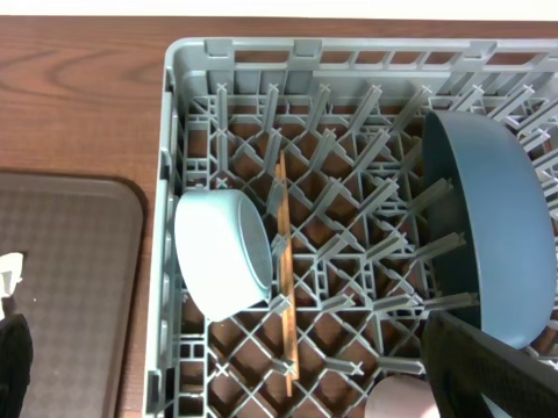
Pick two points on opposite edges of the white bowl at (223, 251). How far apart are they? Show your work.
Physical size ~ 10.2 cm
Edges: (208, 190), (238, 311)
Apparent size = sqrt((238 - 208)**2 + (311 - 190)**2) = 125 px
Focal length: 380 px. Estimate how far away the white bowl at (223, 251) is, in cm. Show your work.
Distance = focal length * physical size / apparent size = 380 * 10.2 / 125 = 31.0 cm
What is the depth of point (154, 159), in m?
0.458
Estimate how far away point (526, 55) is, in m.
0.419
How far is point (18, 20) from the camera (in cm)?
53.1
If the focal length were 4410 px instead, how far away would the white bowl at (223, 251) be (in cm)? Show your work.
Distance = focal length * physical size / apparent size = 4410 * 10.2 / 125 = 359.9 cm
